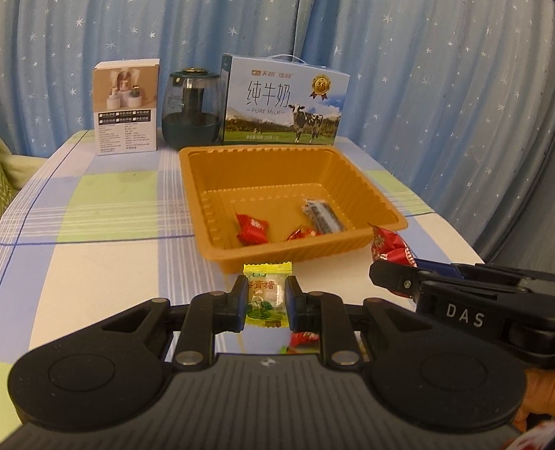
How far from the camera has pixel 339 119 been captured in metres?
0.59

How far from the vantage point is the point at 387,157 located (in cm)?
88.1

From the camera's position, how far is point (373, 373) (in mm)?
53

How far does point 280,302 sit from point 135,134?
483 mm

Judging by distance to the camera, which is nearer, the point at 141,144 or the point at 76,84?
the point at 141,144

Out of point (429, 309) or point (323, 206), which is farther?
point (323, 206)

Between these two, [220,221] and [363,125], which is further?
[363,125]

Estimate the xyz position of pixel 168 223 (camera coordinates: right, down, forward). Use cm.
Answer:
(-14.7, -0.2, 33.8)

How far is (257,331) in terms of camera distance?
0.809ft

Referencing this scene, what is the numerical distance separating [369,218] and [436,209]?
91.8cm

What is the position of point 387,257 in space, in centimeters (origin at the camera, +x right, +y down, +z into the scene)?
(8.0, 2.4, 18.1)

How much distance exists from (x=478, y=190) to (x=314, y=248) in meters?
1.04

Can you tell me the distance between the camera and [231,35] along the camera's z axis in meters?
0.66

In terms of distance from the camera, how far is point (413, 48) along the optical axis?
0.62m

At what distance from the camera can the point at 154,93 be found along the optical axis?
0.42 meters

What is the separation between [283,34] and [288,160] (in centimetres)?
41.4

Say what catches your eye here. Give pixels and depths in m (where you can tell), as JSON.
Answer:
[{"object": "yellow candy", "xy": [266, 299], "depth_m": 0.139}, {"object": "orange tray", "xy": [310, 250]}]

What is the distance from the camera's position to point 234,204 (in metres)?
0.39
